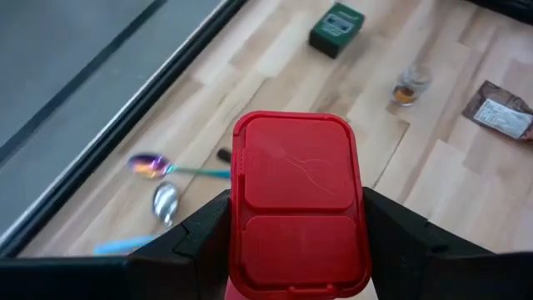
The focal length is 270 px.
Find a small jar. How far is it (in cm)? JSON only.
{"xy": [413, 82], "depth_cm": 36.9}
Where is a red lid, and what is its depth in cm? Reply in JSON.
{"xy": [301, 253], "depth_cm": 8.4}
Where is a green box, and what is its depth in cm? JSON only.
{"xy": [337, 27], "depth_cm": 43.6}
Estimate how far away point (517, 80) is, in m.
0.42
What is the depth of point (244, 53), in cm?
46.5
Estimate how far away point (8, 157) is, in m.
1.41
